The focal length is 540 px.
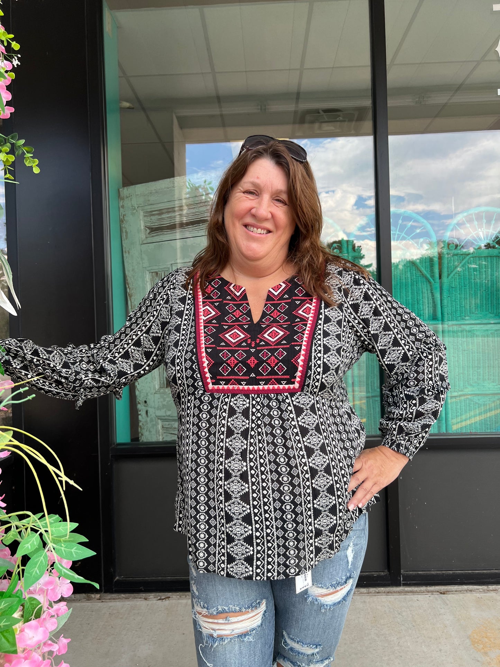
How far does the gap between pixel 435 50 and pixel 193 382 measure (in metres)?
2.72

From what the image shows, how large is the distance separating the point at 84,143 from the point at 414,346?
2164 mm

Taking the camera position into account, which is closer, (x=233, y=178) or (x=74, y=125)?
(x=233, y=178)

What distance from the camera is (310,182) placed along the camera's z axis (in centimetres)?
147

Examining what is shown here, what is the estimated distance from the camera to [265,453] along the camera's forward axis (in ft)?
4.33

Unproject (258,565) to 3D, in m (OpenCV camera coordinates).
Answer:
(0.02, 0.56, 1.30)

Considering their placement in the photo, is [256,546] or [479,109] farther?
[479,109]

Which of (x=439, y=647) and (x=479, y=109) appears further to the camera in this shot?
(x=479, y=109)

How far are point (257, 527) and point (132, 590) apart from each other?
1.92 m

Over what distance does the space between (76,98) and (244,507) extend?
7.96 ft

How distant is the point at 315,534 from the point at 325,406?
314mm

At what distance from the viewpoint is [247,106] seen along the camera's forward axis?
315 centimetres

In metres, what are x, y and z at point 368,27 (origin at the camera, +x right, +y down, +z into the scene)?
(0.66, -1.71, 3.04)

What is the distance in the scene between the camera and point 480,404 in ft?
10.1

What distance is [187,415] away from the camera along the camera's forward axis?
1.41 meters

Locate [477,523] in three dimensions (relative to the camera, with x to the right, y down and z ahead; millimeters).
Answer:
(1224, 1021, 2930)

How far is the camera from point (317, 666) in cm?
146

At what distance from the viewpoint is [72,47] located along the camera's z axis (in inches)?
111

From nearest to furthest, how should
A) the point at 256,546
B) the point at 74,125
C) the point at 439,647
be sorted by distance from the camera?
1. the point at 256,546
2. the point at 439,647
3. the point at 74,125

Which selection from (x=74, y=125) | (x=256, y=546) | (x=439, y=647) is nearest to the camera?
(x=256, y=546)

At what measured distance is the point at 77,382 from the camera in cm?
145

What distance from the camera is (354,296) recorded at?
1454 mm

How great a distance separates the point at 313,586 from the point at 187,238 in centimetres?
217
